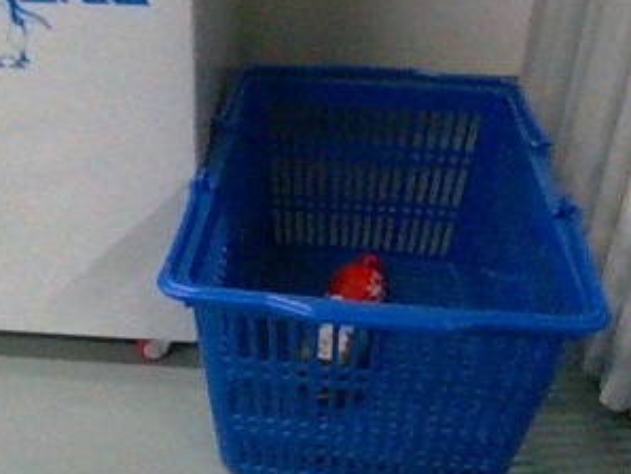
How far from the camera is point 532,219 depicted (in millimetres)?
771

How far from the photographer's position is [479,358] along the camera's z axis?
0.673 m

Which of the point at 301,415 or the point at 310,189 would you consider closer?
the point at 301,415

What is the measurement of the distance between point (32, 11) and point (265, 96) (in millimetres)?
340

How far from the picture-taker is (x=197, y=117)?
0.743 m

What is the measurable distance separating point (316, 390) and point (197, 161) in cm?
23.0

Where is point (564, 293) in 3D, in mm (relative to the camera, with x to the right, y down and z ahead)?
(191, 43, 677)

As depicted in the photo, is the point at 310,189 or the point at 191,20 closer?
the point at 191,20

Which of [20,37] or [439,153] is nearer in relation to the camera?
[20,37]

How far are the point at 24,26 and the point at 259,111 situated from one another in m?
0.325

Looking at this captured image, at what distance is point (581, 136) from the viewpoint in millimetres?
945

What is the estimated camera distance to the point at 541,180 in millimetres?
758

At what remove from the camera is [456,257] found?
1.054 metres

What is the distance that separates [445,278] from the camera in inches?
40.66

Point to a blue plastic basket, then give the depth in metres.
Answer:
[365,390], 0.722 metres

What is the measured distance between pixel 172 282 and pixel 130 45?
20.7cm

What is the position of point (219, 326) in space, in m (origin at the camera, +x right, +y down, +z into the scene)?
(-0.079, 0.073, 0.681)

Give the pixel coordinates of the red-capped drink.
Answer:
(356, 282)

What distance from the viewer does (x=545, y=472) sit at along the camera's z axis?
0.813 metres
